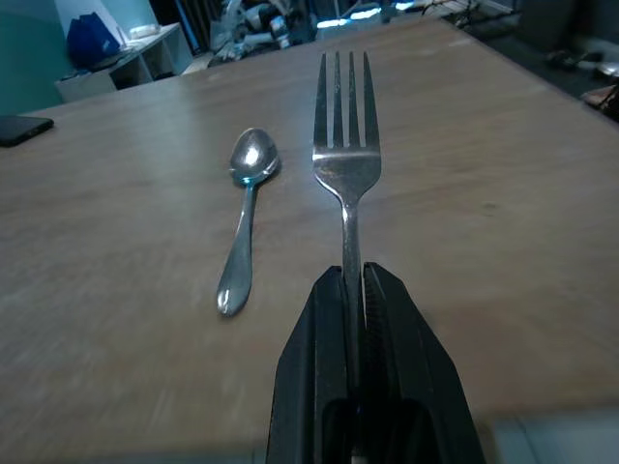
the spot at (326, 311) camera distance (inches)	3.3
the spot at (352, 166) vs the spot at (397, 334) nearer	spot at (397, 334)
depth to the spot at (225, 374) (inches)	5.6
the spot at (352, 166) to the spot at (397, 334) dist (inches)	2.9
